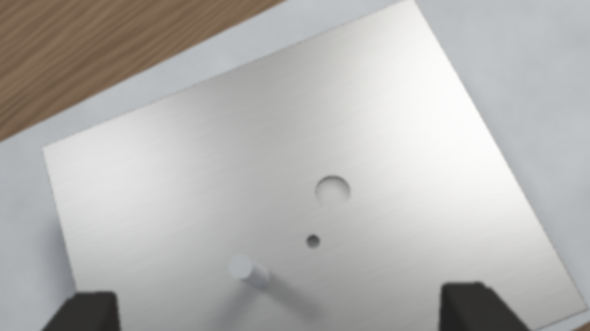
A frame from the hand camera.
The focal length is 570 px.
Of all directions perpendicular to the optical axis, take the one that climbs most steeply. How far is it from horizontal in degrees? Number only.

16

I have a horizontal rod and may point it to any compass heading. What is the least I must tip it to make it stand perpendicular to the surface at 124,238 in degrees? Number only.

90

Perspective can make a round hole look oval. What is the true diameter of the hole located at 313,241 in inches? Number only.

0.2

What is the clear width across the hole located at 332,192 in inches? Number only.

0.6

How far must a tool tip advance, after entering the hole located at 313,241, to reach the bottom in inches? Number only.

0.2

